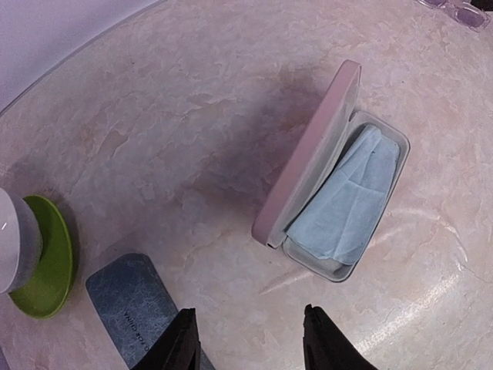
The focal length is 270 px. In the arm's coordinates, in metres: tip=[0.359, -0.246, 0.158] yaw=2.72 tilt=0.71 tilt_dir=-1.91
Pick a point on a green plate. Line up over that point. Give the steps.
Green plate: at (41, 297)
Spot straight below the gripper: (262, 282)
Gap right in the picture ≈ -0.265 m
Gap up in the picture ≈ -0.038 m
Picture right, in the arm's axes = (cos(yaw), sin(yaw)) = (cos(2.72), sin(2.72)) = (-0.912, 0.409)
Picture up, in the arm's axes = (-sin(yaw), cos(yaw)) = (-0.409, -0.912)
Move = gap right * picture right + gap up * picture up = -0.265 * (-0.912, 0.409) + (-0.038) * (-0.409, -0.912) = (0.257, -0.074) m
New position = tip + move = (0.359, -0.246) + (0.257, -0.074) = (0.616, -0.320) m
Length of the move = sqrt(0.257^2 + (-0.074)^2) = 0.267 m
Lined up before the move (within 0.02 m)? 0.267 >= 0.02, so no
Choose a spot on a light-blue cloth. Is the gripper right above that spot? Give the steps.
Light-blue cloth: at (334, 227)
Spot straight below the gripper: (262, 282)
Gap right in the picture ≈ 0.067 m
Gap up in the picture ≈ 0.046 m
Picture right, in the arm's axes = (cos(yaw), sin(yaw)) = (cos(2.72), sin(2.72)) = (-0.912, 0.409)
Picture up, in the arm's axes = (-sin(yaw), cos(yaw)) = (-0.409, -0.912)
Move = gap right * picture right + gap up * picture up = 0.067 * (-0.912, 0.409) + 0.046 * (-0.409, -0.912) = (-0.080, -0.015) m
New position = tip + move = (0.359, -0.246) + (-0.080, -0.015) = (0.279, -0.261) m
Length of the move = sqrt((-0.080)^2 + (-0.015)^2) = 0.081 m
Lined up (within 0.02 m)? 0.081 >= 0.02, so no
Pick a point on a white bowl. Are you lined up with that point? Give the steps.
White bowl: at (21, 242)
Spot straight below the gripper: (262, 282)
Gap right in the picture ≈ -0.230 m
Gap up in the picture ≈ 0.027 m
Picture right, in the arm's axes = (cos(yaw), sin(yaw)) = (cos(2.72), sin(2.72)) = (-0.912, 0.409)
Picture up, in the arm's axes = (-sin(yaw), cos(yaw)) = (-0.409, -0.912)
Move = gap right * picture right + gap up * picture up = -0.230 * (-0.912, 0.409) + 0.027 * (-0.409, -0.912) = (0.199, -0.119) m
New position = tip + move = (0.359, -0.246) + (0.199, -0.119) = (0.558, -0.365) m
Length of the move = sqrt(0.199^2 + (-0.119)^2) = 0.232 m
Lined up (within 0.02 m)? 0.232 >= 0.02, so no
